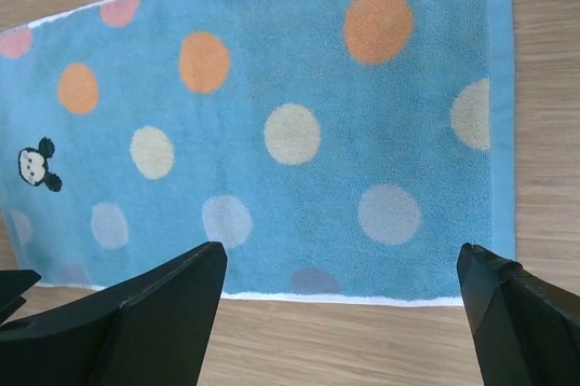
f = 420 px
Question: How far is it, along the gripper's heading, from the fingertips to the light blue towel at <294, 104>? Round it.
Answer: 0.16 metres

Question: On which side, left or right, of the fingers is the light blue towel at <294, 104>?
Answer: Left

